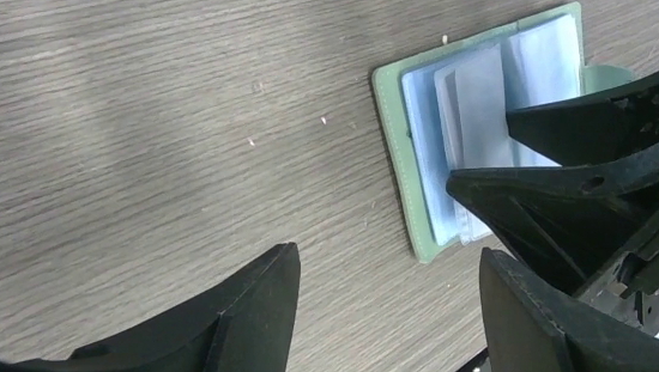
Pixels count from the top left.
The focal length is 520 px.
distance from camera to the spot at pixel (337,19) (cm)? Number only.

22.7

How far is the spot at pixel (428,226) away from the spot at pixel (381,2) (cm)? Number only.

11.5

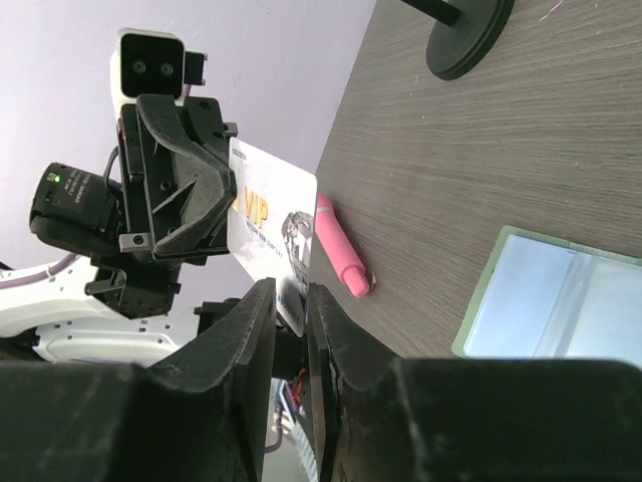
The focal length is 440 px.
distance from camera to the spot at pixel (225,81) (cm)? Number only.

73.4

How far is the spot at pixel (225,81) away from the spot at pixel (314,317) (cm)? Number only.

70.8

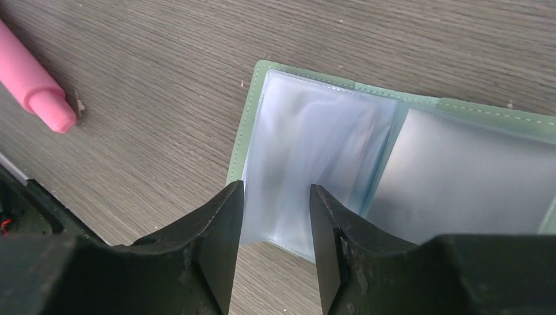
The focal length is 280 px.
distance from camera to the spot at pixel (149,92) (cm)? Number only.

20.9

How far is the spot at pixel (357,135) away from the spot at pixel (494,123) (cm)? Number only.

5.9

